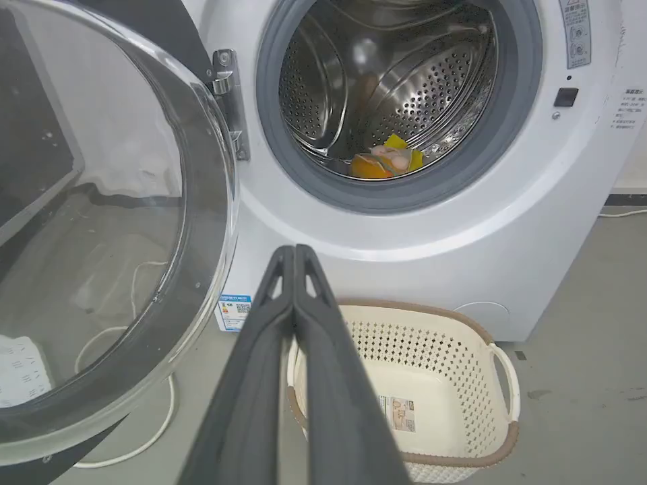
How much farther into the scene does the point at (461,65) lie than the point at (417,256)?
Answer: ~14.5cm.
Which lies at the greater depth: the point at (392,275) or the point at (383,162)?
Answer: The point at (383,162).
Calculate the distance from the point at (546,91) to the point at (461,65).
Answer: ~34.1cm.
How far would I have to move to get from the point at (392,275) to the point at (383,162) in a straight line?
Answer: ~25.0cm.
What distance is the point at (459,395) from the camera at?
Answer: ~58.5cm.
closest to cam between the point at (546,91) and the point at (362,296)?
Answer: The point at (546,91).
